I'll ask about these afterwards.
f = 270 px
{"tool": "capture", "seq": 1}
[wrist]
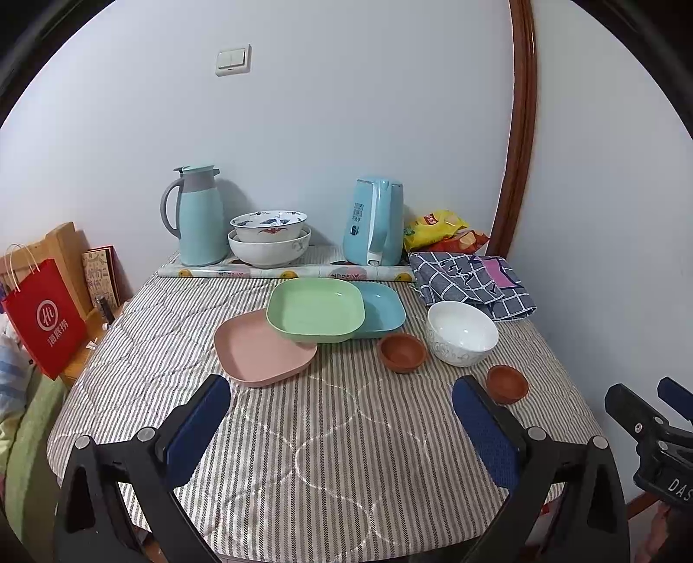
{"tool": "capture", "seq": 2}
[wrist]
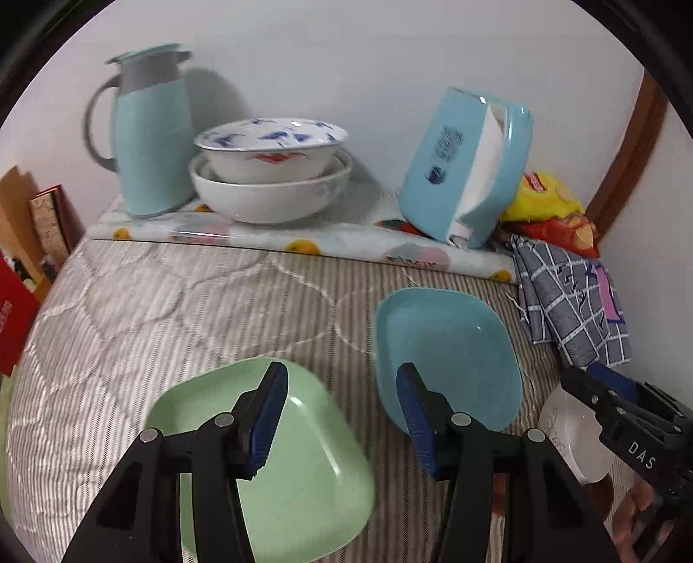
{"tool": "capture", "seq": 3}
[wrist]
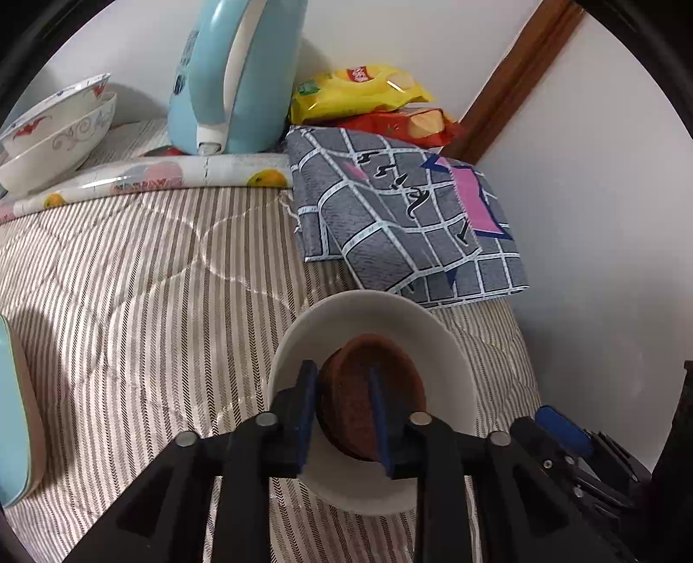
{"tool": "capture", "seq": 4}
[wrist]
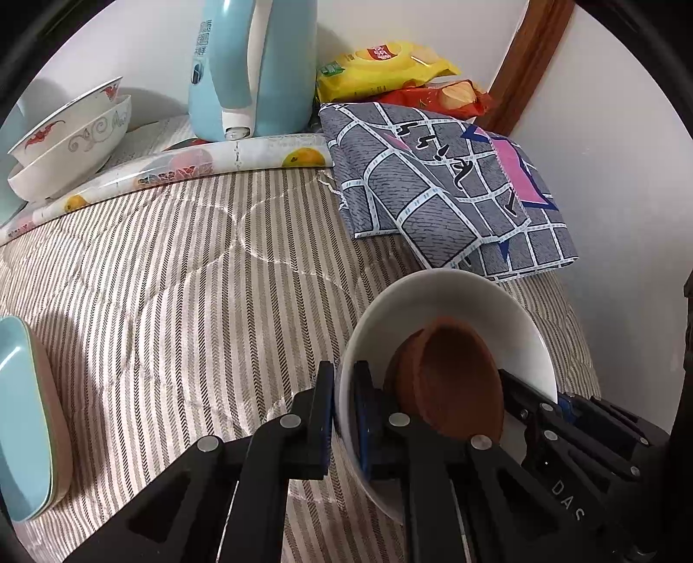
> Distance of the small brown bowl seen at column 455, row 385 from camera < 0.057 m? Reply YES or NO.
NO
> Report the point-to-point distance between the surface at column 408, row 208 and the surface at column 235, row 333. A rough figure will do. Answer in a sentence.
The surface at column 408, row 208 and the surface at column 235, row 333 sit about 0.13 m from each other.
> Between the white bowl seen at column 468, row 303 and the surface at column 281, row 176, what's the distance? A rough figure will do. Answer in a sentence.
The white bowl seen at column 468, row 303 and the surface at column 281, row 176 are 0.19 m apart.
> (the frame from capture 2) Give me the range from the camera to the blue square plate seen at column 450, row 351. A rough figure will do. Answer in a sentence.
The image puts the blue square plate seen at column 450, row 351 at a depth of 0.24 m.
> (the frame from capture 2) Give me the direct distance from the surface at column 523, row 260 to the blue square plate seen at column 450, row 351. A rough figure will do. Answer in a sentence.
The real-world distance between the surface at column 523, row 260 and the blue square plate seen at column 450, row 351 is approximately 0.16 m.
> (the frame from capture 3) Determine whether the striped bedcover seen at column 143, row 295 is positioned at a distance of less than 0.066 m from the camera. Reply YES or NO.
NO
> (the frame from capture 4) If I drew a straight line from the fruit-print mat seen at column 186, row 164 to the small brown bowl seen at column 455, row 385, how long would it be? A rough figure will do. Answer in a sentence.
Measured in 3D, the distance from the fruit-print mat seen at column 186, row 164 to the small brown bowl seen at column 455, row 385 is 0.26 m.
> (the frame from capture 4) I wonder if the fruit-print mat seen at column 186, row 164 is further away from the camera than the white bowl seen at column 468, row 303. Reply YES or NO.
YES
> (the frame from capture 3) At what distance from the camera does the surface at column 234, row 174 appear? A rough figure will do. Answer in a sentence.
The surface at column 234, row 174 lies at roughly 0.21 m from the camera.
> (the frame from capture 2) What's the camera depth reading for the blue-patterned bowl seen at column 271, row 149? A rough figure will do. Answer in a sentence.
The estimated depth of the blue-patterned bowl seen at column 271, row 149 from the camera is 0.21 m.
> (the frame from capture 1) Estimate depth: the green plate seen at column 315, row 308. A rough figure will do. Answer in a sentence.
The distance between the lens and the green plate seen at column 315, row 308 is 0.43 m.
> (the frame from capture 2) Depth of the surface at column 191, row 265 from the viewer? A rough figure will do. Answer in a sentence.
The depth at the surface at column 191, row 265 is 0.26 m.
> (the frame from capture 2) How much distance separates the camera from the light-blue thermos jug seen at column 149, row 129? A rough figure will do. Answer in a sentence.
The estimated depth of the light-blue thermos jug seen at column 149, row 129 from the camera is 0.21 m.
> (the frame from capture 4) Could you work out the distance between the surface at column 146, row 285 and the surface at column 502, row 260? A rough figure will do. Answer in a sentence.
The surface at column 146, row 285 and the surface at column 502, row 260 are 0.30 m apart.
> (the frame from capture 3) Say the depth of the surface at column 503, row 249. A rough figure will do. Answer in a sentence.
The estimated depth of the surface at column 503, row 249 from the camera is 0.27 m.
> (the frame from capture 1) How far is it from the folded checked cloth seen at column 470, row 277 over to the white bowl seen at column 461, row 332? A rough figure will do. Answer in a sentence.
Measured in 3D, the distance from the folded checked cloth seen at column 470, row 277 to the white bowl seen at column 461, row 332 is 0.18 m.
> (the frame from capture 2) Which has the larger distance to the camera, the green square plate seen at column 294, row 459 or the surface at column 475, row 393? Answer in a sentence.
Of the green square plate seen at column 294, row 459 and the surface at column 475, row 393, the more distant from the viewpoint is the surface at column 475, row 393.
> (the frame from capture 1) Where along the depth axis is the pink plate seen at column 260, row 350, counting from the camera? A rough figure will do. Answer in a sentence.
Looking through the camera, the pink plate seen at column 260, row 350 is about 0.39 m away.
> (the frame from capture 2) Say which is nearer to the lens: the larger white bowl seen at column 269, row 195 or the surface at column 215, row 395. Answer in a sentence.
The nearer to the camera, of the larger white bowl seen at column 269, row 195 and the surface at column 215, row 395, is the surface at column 215, row 395.
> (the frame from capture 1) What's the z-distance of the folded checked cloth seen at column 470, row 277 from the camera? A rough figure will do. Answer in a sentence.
Seen from the camera, the folded checked cloth seen at column 470, row 277 lies at a depth of 0.54 m.
